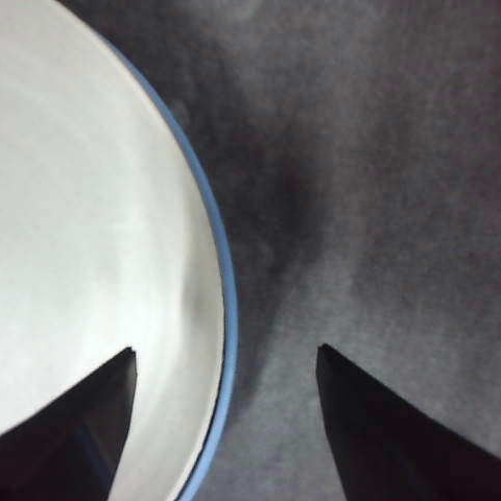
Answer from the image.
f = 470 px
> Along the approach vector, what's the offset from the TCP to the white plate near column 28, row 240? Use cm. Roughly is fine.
5 cm
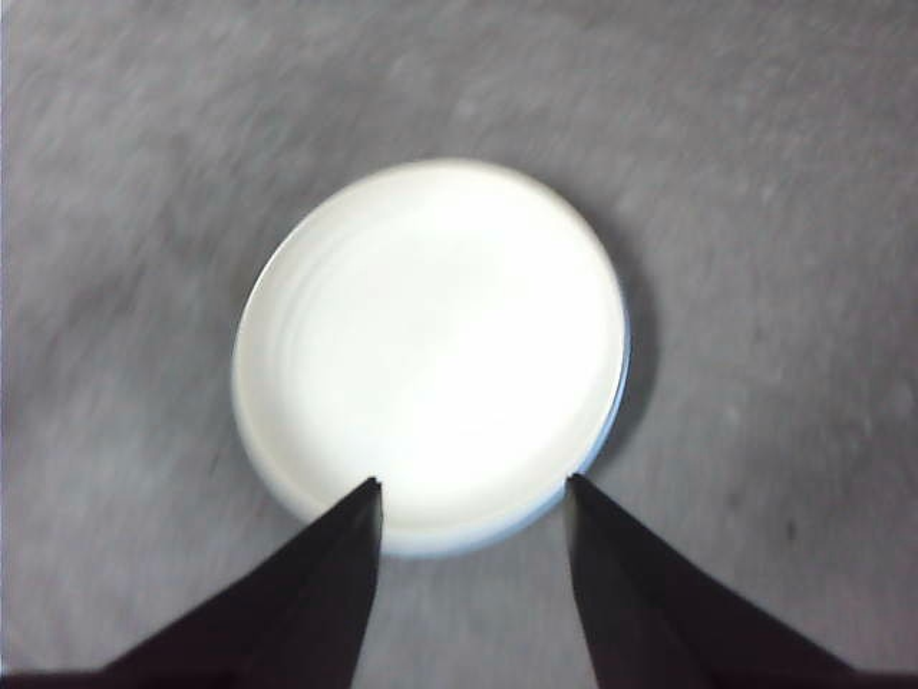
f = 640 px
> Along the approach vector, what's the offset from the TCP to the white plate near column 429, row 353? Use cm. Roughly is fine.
22 cm
